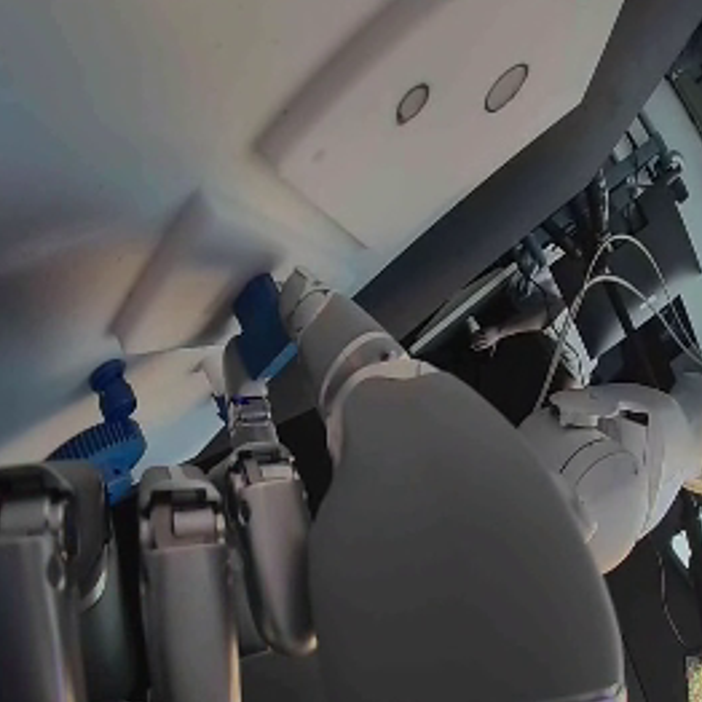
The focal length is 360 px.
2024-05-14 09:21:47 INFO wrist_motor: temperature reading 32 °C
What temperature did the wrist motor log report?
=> The log reported a wrist motor temperature of 32 °C.
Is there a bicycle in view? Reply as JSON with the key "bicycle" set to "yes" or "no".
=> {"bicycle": "no"}
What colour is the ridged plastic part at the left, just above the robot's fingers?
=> Blue
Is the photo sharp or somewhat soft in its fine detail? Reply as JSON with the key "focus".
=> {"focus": "somewhat soft"}
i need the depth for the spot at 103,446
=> roughly 5.3 inches
